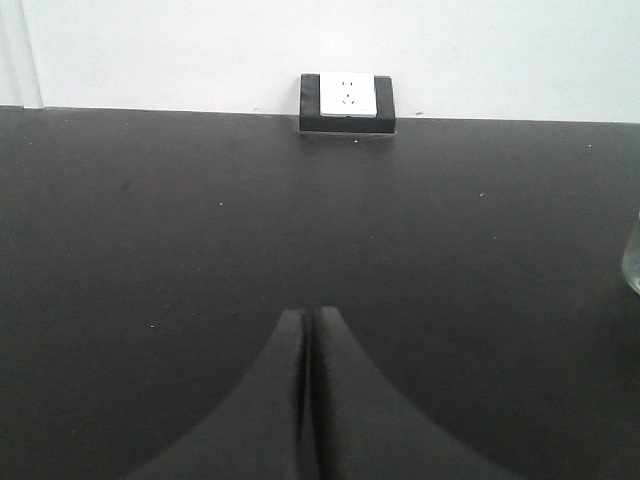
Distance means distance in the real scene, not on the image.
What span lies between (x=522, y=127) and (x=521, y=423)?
625mm

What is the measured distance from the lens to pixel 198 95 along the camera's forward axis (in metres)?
0.807

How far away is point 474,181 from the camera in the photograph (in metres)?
0.602

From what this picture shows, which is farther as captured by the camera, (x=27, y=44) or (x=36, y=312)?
(x=27, y=44)

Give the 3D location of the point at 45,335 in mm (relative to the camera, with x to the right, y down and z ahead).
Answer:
(-175, 77, 329)

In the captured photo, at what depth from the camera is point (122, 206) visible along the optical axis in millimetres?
498

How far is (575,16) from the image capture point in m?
0.764

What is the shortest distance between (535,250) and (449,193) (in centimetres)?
13.0

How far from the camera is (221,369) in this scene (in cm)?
31.2

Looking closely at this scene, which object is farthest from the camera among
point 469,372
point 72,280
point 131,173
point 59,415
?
point 131,173

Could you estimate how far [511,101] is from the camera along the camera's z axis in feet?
2.726

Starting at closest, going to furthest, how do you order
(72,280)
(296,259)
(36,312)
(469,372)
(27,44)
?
(469,372) < (36,312) < (72,280) < (296,259) < (27,44)

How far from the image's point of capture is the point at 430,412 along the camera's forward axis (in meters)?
0.293

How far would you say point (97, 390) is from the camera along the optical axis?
291 millimetres

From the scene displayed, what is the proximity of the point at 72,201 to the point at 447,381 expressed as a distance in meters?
0.395

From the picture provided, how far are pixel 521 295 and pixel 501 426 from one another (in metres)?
0.141

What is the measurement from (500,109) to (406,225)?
0.453 meters

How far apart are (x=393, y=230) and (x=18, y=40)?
0.645 meters

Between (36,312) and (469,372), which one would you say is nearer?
(469,372)

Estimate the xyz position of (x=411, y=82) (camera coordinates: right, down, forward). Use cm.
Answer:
(16.7, -22.3, 81.1)

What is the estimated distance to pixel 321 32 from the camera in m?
0.766

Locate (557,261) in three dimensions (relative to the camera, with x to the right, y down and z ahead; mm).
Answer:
(223, 39, 449)
